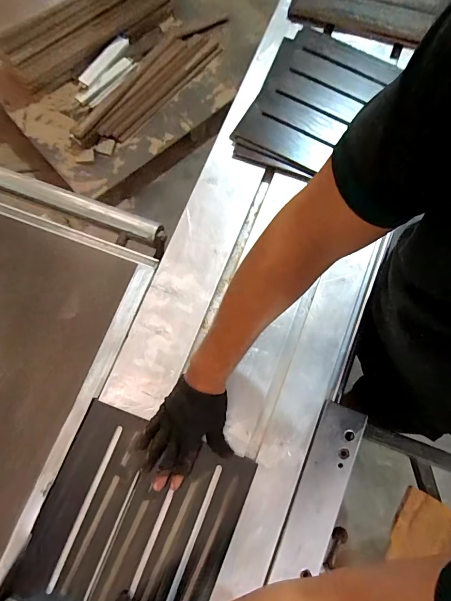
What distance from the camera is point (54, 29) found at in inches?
63.74

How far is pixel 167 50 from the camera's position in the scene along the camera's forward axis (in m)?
1.781

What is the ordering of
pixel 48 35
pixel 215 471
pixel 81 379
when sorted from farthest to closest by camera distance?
pixel 48 35 → pixel 81 379 → pixel 215 471

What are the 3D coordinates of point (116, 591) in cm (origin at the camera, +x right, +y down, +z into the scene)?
(-16.4, 44.3, 49.3)

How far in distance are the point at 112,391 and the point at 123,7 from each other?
178.3 cm

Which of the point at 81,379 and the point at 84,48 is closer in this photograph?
the point at 81,379

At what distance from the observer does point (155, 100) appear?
174.5 centimetres

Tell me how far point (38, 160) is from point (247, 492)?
1.655m

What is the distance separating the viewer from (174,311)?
0.640m

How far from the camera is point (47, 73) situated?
1699 mm

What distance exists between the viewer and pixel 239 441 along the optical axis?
0.563m

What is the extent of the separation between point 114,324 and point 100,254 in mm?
137

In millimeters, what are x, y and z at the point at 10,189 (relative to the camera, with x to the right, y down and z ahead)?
(-431, -213, 782)

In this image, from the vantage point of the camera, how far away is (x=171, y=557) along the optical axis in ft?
1.640

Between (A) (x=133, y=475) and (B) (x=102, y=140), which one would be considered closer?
(A) (x=133, y=475)

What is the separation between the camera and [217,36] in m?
1.817

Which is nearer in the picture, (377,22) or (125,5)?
(377,22)

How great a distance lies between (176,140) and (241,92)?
952 mm

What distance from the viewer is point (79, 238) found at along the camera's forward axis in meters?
0.694

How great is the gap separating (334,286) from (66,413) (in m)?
0.521

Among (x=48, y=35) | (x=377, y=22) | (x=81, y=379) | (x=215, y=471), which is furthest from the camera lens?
(x=48, y=35)

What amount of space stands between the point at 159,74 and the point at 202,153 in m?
0.365

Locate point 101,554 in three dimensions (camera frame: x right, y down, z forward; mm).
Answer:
(-193, 399, 515)
